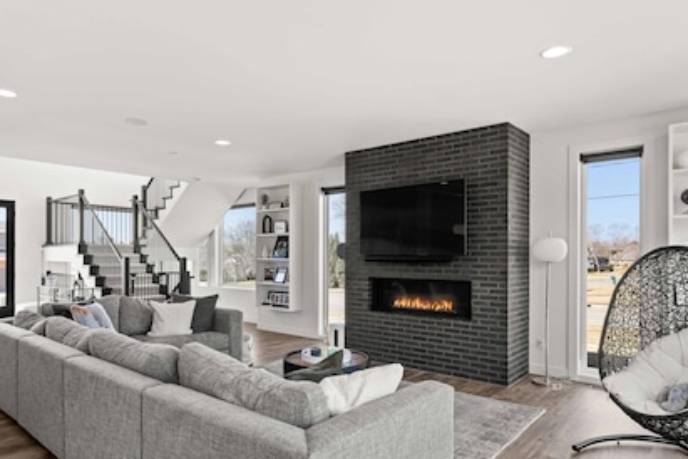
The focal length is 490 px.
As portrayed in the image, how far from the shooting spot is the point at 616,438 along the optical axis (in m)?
3.20

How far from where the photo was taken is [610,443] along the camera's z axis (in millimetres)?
3301

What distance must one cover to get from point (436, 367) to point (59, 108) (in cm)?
437

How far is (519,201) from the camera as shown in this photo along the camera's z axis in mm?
5096

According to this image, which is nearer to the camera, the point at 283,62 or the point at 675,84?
the point at 283,62

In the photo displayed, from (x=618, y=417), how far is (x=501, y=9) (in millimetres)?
3124

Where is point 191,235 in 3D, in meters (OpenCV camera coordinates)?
(-2.99, 0.13, 9.31)

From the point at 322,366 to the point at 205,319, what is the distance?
3.03m

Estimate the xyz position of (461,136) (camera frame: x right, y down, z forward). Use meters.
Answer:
(1.19, -0.94, 5.19)

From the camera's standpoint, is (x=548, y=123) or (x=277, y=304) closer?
(x=548, y=123)

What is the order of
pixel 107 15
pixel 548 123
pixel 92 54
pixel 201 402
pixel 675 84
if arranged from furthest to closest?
pixel 548 123, pixel 675 84, pixel 92 54, pixel 107 15, pixel 201 402

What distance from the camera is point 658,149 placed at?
4608mm

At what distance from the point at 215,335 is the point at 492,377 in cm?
285

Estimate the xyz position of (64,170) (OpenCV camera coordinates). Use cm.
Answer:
(-549, -115, 926)

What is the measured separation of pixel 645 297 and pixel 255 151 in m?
4.26

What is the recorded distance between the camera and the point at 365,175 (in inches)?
233

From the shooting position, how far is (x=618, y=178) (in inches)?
194

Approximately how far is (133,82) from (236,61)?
922 millimetres

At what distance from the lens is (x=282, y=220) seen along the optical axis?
304 inches

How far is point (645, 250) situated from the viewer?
459 centimetres

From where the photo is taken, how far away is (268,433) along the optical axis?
5.15 ft

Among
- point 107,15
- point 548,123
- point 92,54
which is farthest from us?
point 548,123

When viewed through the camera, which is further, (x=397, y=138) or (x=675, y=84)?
(x=397, y=138)
